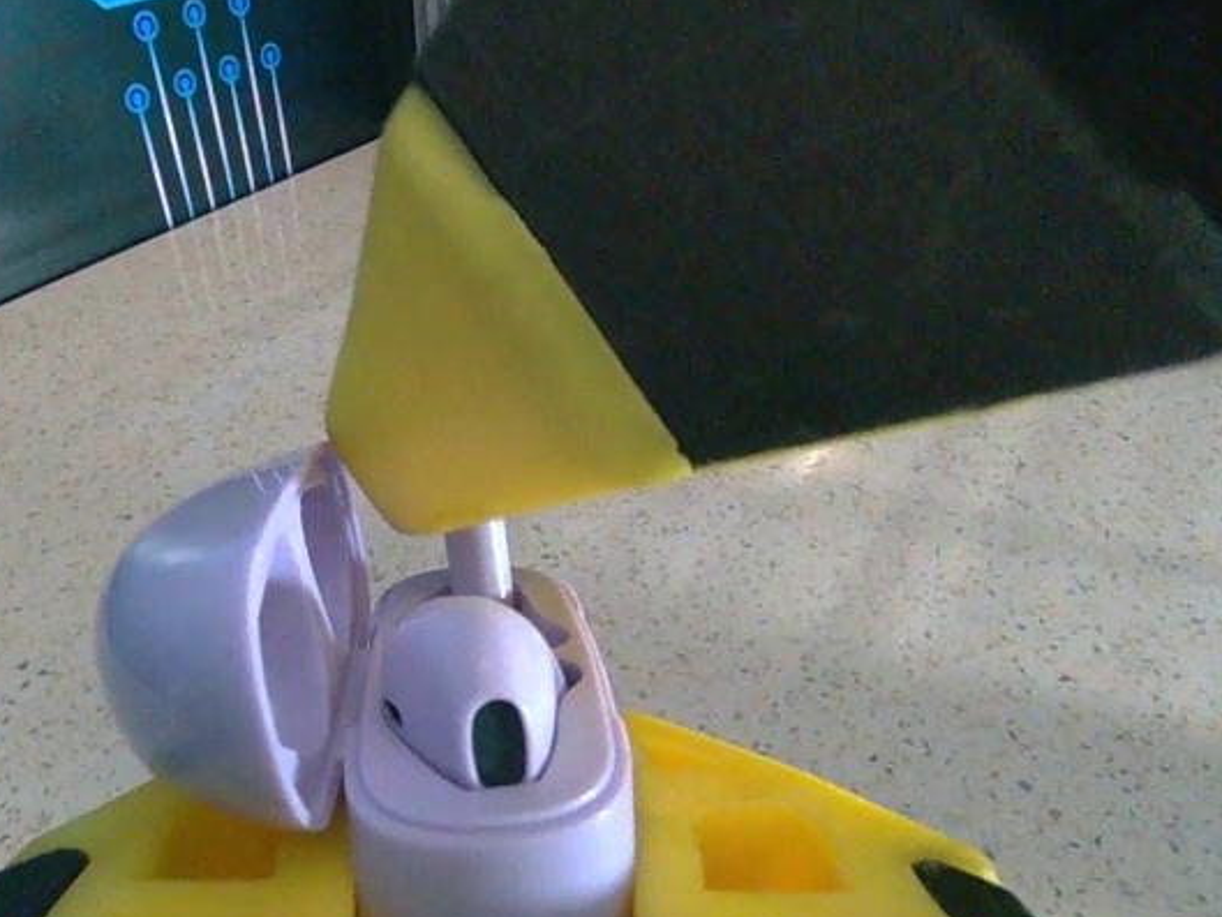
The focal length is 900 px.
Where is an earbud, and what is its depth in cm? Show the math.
Location: (472, 675)
Edges: (474, 597), (474, 788)
Apparent size = 788 − 597 = 191 px
True size ≈ 1.3 cm
Depth = focal length × true size / apparent size = 900 × 1.3 / 191 = 6.1 cm
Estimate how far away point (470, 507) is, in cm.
7.8
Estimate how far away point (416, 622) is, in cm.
6.3
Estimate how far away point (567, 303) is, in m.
0.063
